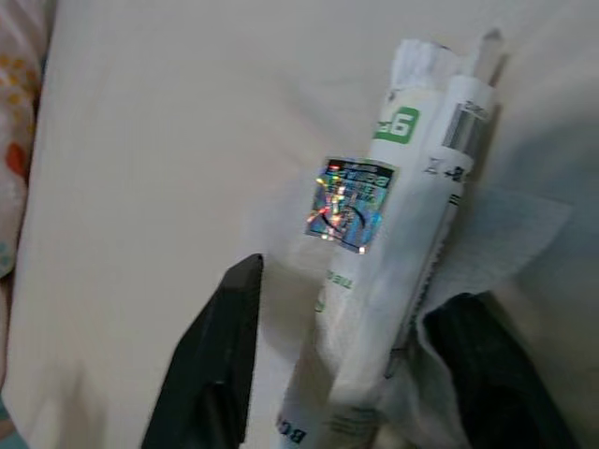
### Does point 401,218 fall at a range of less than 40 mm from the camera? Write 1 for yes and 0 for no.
0

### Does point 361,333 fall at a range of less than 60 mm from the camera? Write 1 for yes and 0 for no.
0

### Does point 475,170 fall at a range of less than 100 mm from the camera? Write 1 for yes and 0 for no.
1

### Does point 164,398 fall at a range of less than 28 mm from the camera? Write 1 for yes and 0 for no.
0

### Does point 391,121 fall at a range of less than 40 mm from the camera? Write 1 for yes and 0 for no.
0

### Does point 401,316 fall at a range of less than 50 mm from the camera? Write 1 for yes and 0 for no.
0

